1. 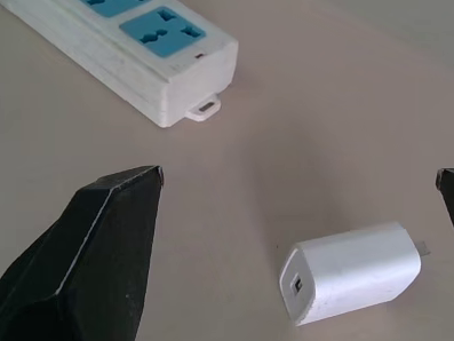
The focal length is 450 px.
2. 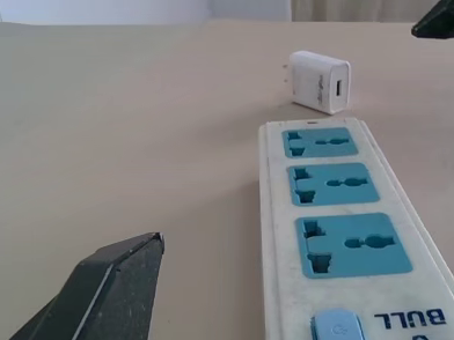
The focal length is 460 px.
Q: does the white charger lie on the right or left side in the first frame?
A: right
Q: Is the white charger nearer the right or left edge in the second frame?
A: right
